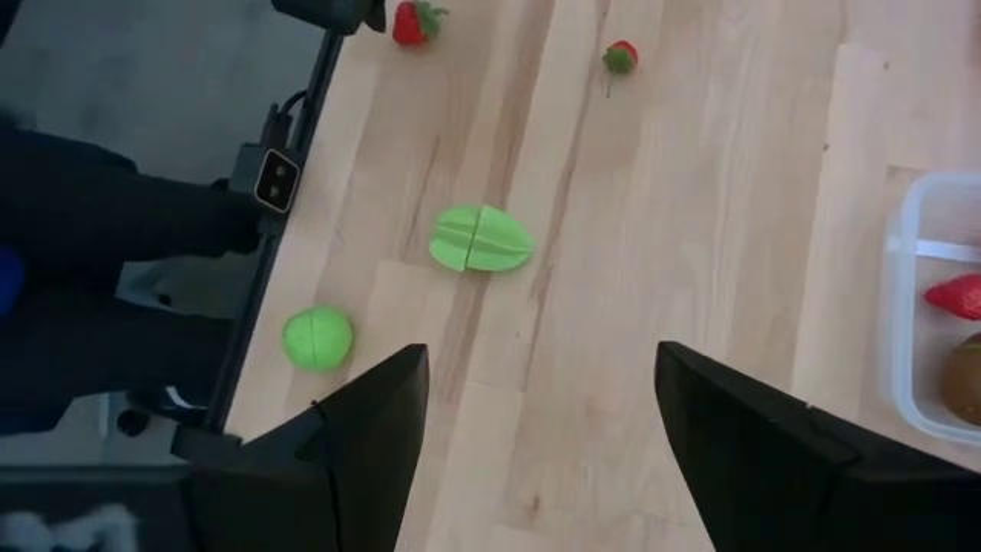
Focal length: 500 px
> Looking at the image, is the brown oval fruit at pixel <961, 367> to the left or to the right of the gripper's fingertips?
right
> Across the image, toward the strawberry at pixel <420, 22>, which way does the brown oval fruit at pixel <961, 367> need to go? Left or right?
left
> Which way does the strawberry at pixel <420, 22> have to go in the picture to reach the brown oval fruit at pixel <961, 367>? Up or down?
down
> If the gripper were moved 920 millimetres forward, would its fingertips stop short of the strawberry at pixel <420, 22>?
no
